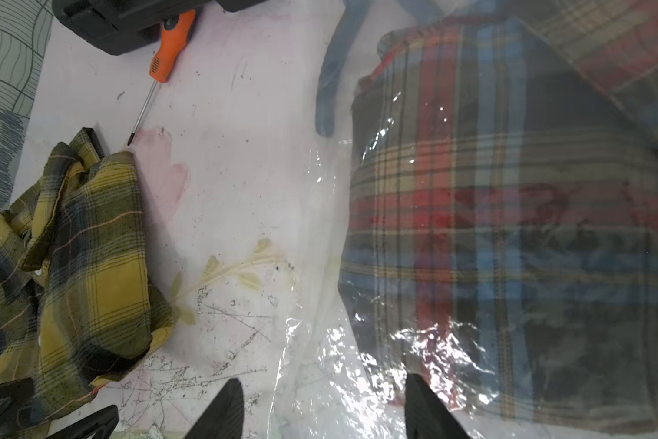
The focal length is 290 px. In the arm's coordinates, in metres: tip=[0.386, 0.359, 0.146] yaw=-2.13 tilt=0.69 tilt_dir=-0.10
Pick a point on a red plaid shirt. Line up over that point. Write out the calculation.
Red plaid shirt: pixel (516, 243)
Where the gripper would land: (368, 342)
Error right in the picture ≈ 0.073 m
Error up in the picture ≈ 0.049 m
Picture right, in the arm's axes = (cos(yaw), sin(yaw)) = (cos(-2.13), sin(-2.13)) = (-0.531, -0.848)
Picture up, in the arm's axes = (-sin(yaw), cos(yaw)) = (0.848, -0.531)
Move = error right · picture right + error up · picture up = 0.073 · (-0.531, -0.848) + 0.049 · (0.848, -0.531) = (0.003, -0.088) m
Target = tip + move = (0.386, 0.359) + (0.003, -0.088) = (0.389, 0.271) m
Length of the move = √(0.003² + (-0.088)²) = 0.088 m
Lined up to begin with (within 0.02 m)? 0.088 ≥ 0.02, so no
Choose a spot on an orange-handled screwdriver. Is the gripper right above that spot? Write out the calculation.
Orange-handled screwdriver: pixel (171, 48)
Where the gripper would land: (368, 342)
Error right in the picture ≈ -0.195 m
Error up in the picture ≈ 0.239 m
Picture right, in the arm's axes = (cos(yaw), sin(yaw)) = (cos(-2.13), sin(-2.13)) = (-0.531, -0.848)
Picture up, in the arm's axes = (-sin(yaw), cos(yaw)) = (0.848, -0.531)
Move = error right · picture right + error up · picture up = -0.195 · (-0.531, -0.848) + 0.239 · (0.848, -0.531) = (0.306, 0.038) m
Target = tip + move = (0.386, 0.359) + (0.306, 0.038) = (0.692, 0.397) m
Length of the move = √(0.306² + 0.038²) = 0.308 m
Lined up (within 0.02 m)? 0.308 ≥ 0.02, so no
